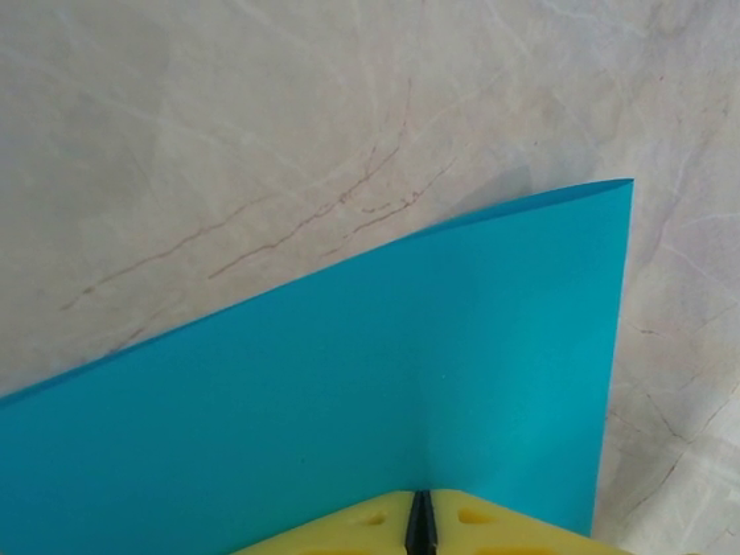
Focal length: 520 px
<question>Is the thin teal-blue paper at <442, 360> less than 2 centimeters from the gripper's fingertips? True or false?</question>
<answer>false</answer>
